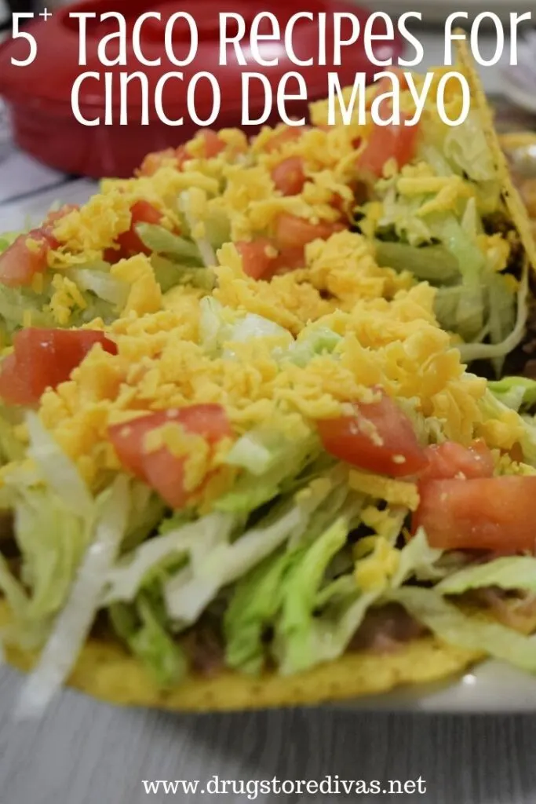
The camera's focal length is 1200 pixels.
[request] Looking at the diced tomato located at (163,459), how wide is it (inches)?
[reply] 0.8
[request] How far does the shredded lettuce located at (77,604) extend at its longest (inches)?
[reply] 1.7
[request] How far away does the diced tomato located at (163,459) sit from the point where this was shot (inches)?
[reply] 8.1
